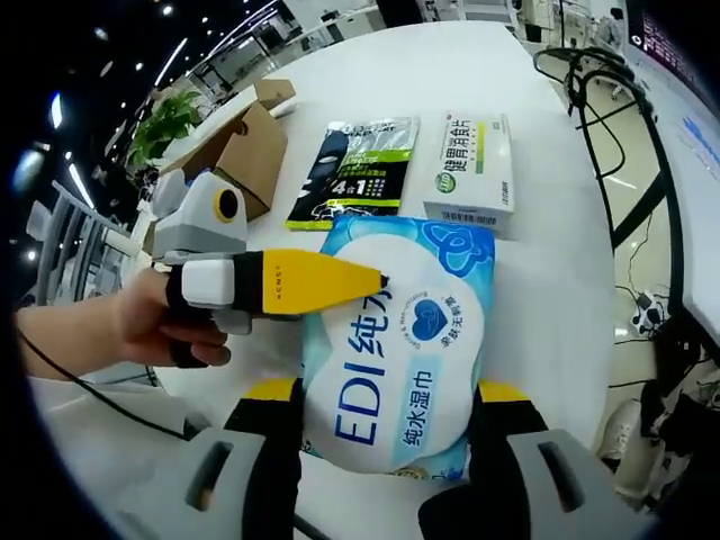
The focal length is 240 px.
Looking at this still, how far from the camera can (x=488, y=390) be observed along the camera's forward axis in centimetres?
8.4

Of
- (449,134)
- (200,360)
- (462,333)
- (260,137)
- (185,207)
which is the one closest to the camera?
(462,333)

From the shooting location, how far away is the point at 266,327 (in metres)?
0.201

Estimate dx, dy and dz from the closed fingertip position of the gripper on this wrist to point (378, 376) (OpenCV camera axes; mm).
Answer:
(-11, -14, -37)

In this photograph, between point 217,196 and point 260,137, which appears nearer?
point 217,196

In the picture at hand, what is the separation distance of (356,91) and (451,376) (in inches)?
16.52

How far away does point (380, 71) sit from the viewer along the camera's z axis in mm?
318

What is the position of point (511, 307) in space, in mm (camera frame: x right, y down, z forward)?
(88, 21, 139)

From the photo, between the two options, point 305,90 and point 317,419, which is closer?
point 317,419

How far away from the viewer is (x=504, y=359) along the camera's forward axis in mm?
130

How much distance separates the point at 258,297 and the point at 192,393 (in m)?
0.273

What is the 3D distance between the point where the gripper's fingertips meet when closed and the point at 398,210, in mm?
127

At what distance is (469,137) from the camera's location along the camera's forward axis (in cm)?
16.3

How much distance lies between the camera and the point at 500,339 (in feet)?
0.443

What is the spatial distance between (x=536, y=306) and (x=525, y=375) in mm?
46

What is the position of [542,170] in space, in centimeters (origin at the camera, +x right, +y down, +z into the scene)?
(14.7, -9.4, 16.0)

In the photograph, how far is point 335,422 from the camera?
8.7 centimetres

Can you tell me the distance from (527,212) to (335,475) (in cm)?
25.5

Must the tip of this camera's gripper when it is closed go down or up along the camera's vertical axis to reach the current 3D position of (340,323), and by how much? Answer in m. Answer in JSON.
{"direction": "up", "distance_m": 0.034}

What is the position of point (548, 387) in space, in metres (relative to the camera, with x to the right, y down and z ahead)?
(0.110, 0.073, 0.111)

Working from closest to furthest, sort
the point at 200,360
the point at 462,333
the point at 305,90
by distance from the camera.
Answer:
1. the point at 462,333
2. the point at 200,360
3. the point at 305,90

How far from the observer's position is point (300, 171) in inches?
10.38

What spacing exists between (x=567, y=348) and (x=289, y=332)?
21.6 cm

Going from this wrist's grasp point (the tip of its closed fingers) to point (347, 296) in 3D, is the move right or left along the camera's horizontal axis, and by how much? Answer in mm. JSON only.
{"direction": "left", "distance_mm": 24}

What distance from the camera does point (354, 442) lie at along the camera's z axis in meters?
0.082

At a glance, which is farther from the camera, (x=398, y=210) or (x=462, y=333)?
(x=398, y=210)

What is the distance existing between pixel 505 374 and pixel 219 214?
0.734 ft
